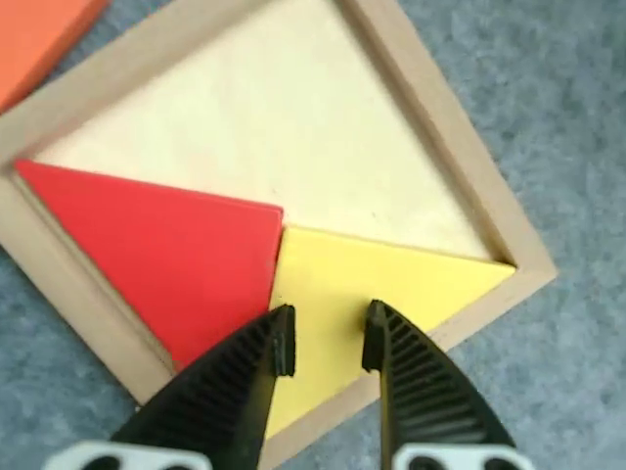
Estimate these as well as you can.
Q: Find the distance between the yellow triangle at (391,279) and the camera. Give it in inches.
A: Around 5 in.
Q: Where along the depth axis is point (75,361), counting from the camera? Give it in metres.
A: Roughly 0.13 m.
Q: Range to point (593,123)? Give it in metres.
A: The camera is 0.13 m from point (593,123).
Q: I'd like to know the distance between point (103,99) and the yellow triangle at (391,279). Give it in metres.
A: That's roughly 0.09 m.
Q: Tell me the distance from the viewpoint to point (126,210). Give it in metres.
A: Somewhere near 0.12 m.
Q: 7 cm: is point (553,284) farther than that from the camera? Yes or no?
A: Yes.
